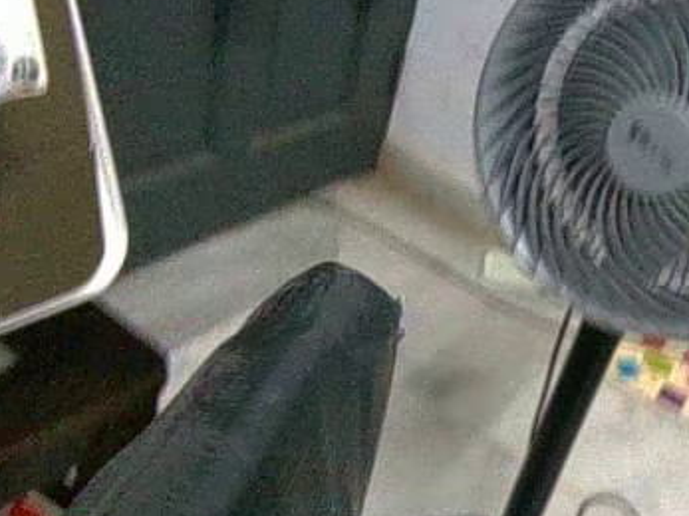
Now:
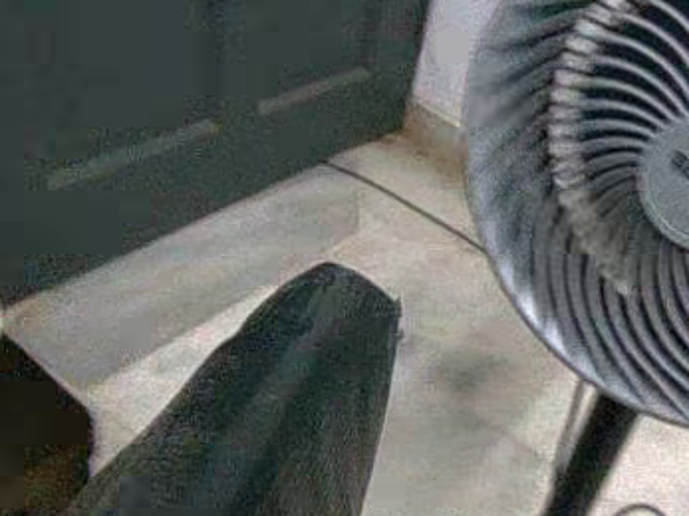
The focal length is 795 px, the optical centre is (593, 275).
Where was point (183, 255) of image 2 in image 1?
[178, 276]
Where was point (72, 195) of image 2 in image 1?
hidden
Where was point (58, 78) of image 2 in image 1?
hidden
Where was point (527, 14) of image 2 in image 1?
[524, 27]
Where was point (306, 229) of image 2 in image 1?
[291, 255]
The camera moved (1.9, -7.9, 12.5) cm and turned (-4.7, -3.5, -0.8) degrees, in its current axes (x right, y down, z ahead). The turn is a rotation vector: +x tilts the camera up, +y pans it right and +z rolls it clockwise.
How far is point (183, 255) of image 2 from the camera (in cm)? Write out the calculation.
In image 1: (178, 276)
Lens distortion: small
With the camera's turn undone = (178, 276) rotated by (4.7, 3.5, 0.8) degrees = (237, 206)
Disparity in x = 237 - 183 = 54 px
Pixels from centre = 237 - 593 = -356 px
Depth = (focal length * move right - pixels from centre * move ahead) / disparity = (795 * 1.9 - (-356) * 12.5) / 54 = (1510.5 - (-4450)) / 54 = 5960.5 / 54 = 110.4 cm
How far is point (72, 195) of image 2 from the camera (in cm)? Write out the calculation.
In image 1: hidden, so can't triangulate
Depth ≈ 95.8 cm
